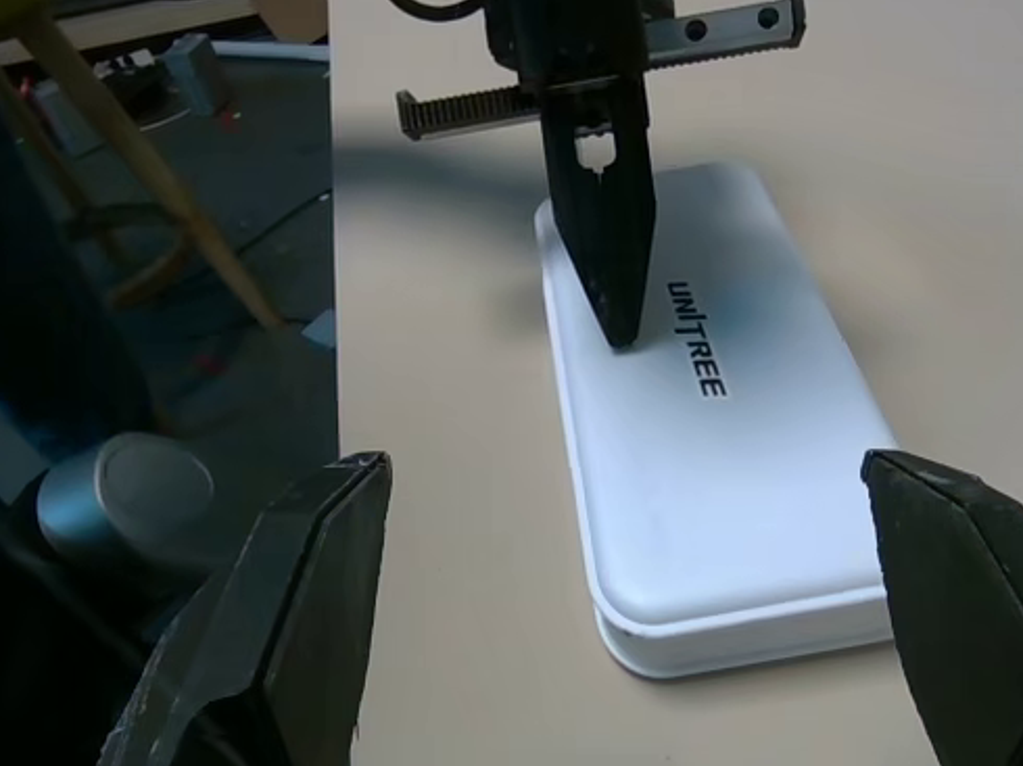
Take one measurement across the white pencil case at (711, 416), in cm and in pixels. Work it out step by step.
True size ≈ 8.8 cm
Opposite edges: (566, 440), (869, 392)
Size in pixels = √((869 - 566)² + (440 - 392)²) = 307 px
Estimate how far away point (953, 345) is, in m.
0.27
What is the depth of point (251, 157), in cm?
204.3
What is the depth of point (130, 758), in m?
0.07
